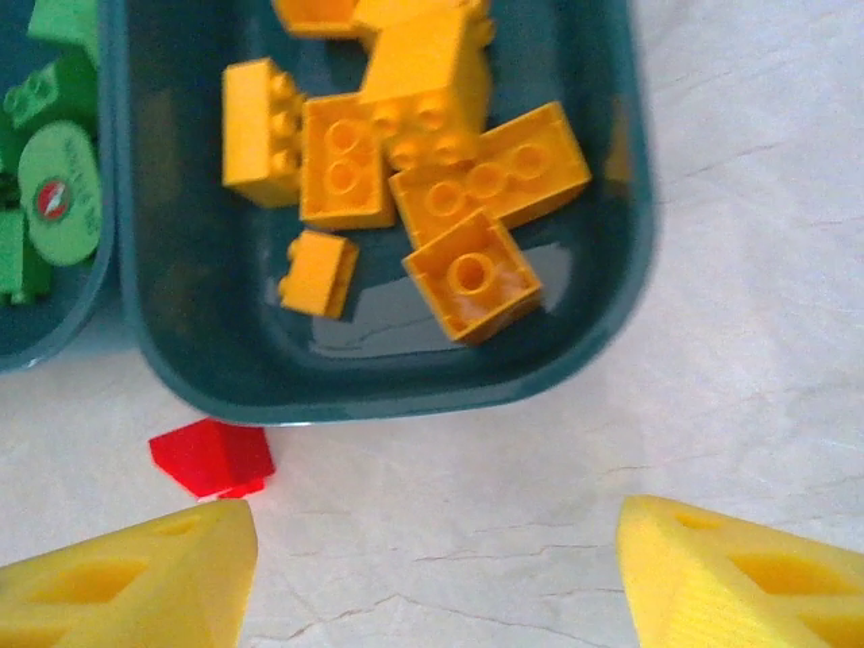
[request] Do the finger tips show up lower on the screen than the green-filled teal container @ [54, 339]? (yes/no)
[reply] Yes
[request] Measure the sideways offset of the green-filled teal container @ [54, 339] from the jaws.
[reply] Left by 0.126 metres
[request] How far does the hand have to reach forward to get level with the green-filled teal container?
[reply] Approx. 0.087 metres
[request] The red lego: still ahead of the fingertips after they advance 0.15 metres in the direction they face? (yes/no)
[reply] No
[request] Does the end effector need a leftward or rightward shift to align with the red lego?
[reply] Left
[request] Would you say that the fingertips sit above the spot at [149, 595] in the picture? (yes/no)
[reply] Yes
